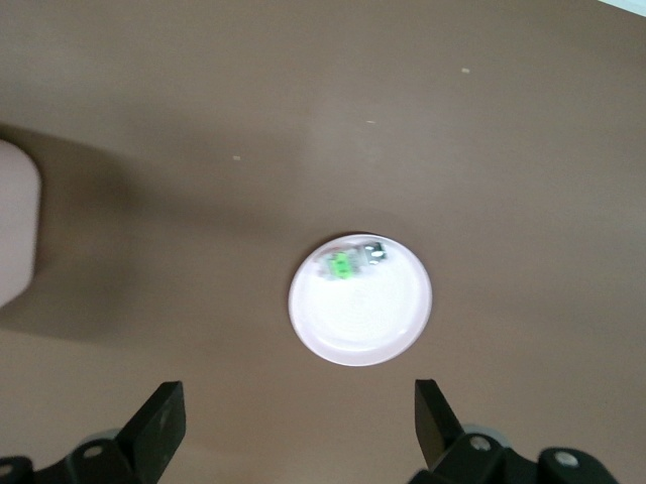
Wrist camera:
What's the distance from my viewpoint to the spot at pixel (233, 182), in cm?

I'd say 48.0 centimeters.

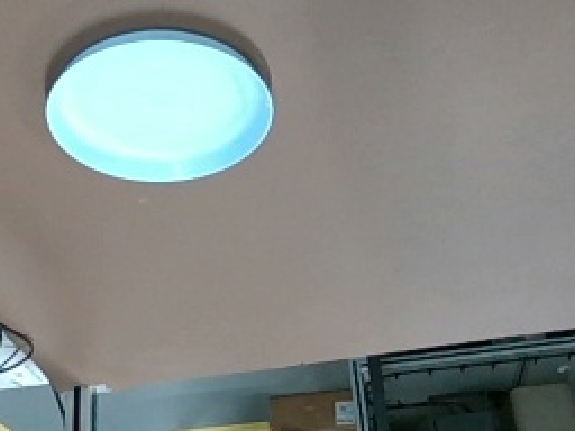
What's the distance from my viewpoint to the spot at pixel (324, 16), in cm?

I'd say 66.1 centimeters.

